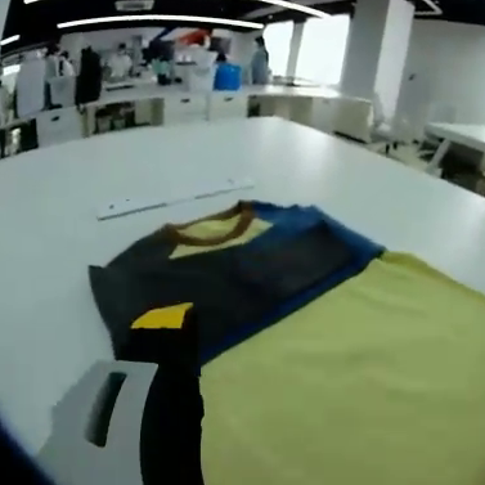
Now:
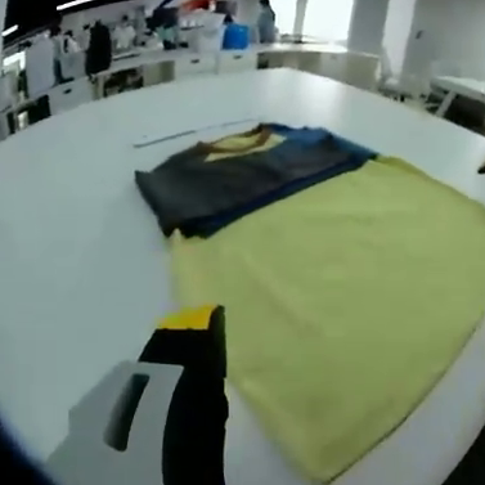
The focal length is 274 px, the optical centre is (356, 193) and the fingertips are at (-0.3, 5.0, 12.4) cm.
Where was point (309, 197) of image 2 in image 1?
[304, 322]
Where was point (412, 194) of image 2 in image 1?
[429, 308]
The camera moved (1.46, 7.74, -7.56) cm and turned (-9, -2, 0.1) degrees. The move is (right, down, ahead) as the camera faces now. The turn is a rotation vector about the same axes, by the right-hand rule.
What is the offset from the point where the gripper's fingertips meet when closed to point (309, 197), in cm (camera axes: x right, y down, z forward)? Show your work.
In image 1: (304, 322)
Lens distortion: too large to triangulate
Depth by eye ≈ 31.4 cm
Right of the camera = (x − centre x) × depth ÷ focal length = (309 − 356) × 31.4 ÷ 274 = -5.4 cm
Down from the camera = (y − centre y) × depth ÷ focal length = (197 − 193) × 31.4 ÷ 274 = 0.5 cm
From the fingertips = (right, down, depth) − fingertips = (-5.4, 0.5, 31.4) − (-0.3, 5.0, 12.4) = (-5.1, -4.5, 19.0) cm
Would the fingertips close on that exact spot? no
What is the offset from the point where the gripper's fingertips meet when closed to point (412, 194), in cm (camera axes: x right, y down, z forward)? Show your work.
In image 1: (429, 308)
Lens distortion: too large to triangulate
Depth by eye ≈ 35.7 cm
Right of the camera = (x − centre x) × depth ÷ focal length = (412 − 356) × 35.7 ÷ 274 = 7.3 cm
Down from the camera = (y − centre y) × depth ÷ focal length = (194 − 193) × 35.7 ÷ 274 = 0.1 cm
From the fingertips = (right, down, depth) − fingertips = (7.3, 0.1, 35.7) − (-0.3, 5.0, 12.4) = (7.6, -4.9, 23.3) cm
Would the fingertips close on that exact spot? no
